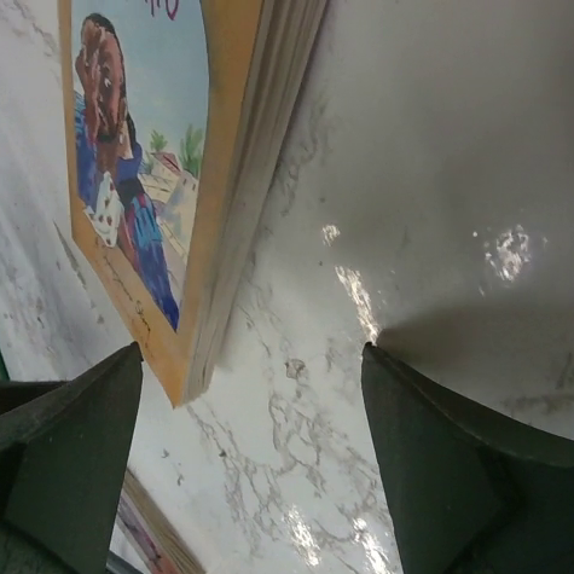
Does the book located at column 183, row 87 lie on the left-hand or right-hand side of the gripper? Answer: left
Teleop check — nudging the hand 10 cm forward, would it still be short of the book located at column 183, row 87? (Y/N) Answer: N
